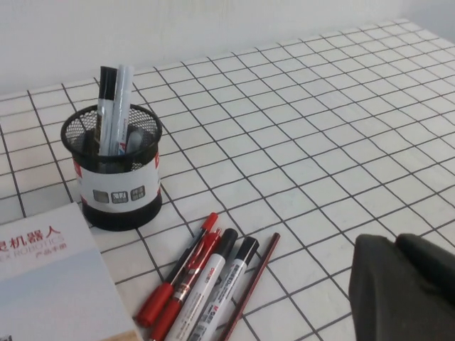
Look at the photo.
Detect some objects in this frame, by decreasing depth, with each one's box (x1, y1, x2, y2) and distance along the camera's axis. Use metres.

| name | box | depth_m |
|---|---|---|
| white marker | [109, 65, 134, 156] | 0.413 |
| white marker | [94, 66, 117, 156] | 0.412 |
| black mesh pen holder | [61, 104, 162, 232] | 0.405 |
| red pen | [136, 212, 218, 328] | 0.362 |
| red pen | [149, 229, 220, 341] | 0.362 |
| white marker | [188, 237, 259, 341] | 0.358 |
| white marker | [165, 229, 237, 341] | 0.352 |
| white booklet | [0, 204, 142, 341] | 0.318 |

